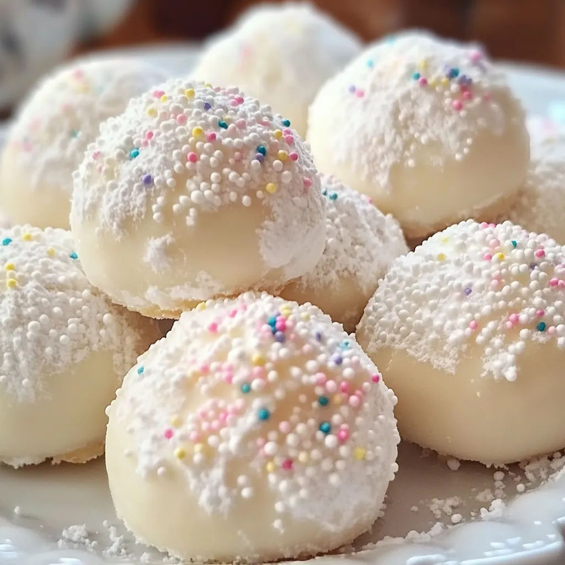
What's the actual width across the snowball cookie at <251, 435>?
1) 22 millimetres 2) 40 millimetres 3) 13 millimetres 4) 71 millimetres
2)
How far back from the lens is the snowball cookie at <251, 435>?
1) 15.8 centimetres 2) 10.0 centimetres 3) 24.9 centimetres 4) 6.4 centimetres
1)
